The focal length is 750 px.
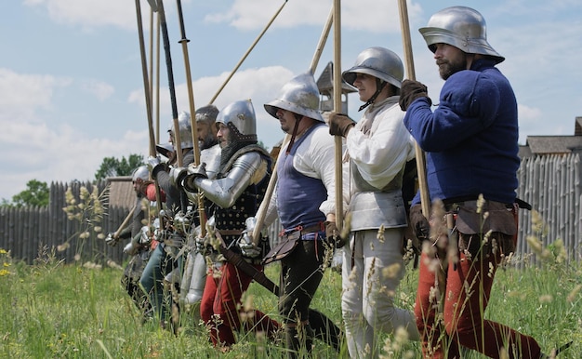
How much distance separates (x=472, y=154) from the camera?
2850 millimetres

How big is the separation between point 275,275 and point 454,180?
5.63 m

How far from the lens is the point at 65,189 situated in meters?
14.9

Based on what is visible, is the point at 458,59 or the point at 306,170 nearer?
the point at 458,59

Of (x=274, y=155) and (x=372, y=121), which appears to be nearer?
(x=372, y=121)

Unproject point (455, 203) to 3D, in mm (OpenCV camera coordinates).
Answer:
(631, 91, 2891)

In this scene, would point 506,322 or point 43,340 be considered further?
point 506,322

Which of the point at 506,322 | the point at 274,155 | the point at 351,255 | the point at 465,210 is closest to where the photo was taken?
the point at 465,210

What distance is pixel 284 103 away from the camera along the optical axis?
12.8 ft

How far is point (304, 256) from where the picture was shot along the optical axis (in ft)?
12.1

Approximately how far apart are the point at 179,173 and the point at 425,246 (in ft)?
9.01

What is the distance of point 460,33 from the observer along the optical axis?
2.97m

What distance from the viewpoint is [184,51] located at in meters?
4.53

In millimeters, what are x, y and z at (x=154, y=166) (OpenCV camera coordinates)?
(-932, -92, 5145)

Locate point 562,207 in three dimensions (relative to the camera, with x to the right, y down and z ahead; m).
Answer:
(3.51, 0.37, 9.73)

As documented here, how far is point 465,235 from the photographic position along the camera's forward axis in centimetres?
283

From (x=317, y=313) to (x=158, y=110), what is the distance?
2704mm

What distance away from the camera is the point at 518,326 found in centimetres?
404

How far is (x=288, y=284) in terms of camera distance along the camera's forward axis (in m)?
3.71

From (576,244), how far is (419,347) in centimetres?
653

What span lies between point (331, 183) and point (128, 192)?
2020 centimetres

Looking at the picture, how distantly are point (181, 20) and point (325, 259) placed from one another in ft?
8.34

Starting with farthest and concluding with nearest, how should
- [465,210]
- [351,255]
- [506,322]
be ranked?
[506,322] > [351,255] > [465,210]
